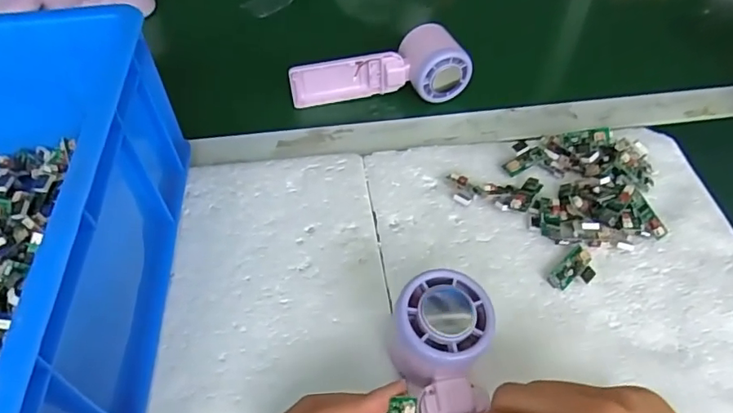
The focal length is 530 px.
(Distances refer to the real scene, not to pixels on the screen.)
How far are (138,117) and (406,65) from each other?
0.249m

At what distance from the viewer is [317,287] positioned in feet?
1.202

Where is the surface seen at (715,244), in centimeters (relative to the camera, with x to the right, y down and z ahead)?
(26.0, 2.8, 39.6)

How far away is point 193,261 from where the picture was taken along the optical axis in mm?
378

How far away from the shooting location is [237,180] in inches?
16.74

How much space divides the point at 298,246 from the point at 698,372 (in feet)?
0.903

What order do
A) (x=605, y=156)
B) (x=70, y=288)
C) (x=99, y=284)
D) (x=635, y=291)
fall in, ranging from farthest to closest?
(x=605, y=156), (x=635, y=291), (x=99, y=284), (x=70, y=288)

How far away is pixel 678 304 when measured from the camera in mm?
365

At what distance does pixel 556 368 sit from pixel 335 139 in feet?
0.852

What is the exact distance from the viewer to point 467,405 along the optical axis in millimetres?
291

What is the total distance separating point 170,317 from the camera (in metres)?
0.351

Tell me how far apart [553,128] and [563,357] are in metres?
0.232

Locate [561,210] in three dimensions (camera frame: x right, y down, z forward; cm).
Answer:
(14.7, 0.3, 39.8)

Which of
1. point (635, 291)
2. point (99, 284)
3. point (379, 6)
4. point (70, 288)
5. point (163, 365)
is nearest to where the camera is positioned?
point (70, 288)

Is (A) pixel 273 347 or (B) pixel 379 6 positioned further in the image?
(B) pixel 379 6

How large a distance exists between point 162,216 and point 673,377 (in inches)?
13.81

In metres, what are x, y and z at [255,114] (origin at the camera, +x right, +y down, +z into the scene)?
(-0.138, -0.115, 0.664)

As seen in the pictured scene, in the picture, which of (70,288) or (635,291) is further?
(635,291)

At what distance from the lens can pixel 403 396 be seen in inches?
10.88

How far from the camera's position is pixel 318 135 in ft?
1.558

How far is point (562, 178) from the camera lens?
431mm

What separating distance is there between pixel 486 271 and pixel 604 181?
0.393ft

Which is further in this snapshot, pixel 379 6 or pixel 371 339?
pixel 379 6
